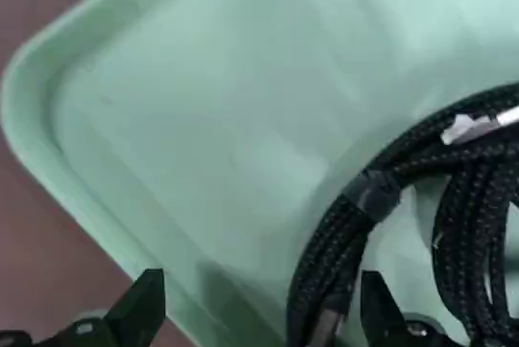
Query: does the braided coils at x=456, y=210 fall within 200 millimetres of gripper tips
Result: yes
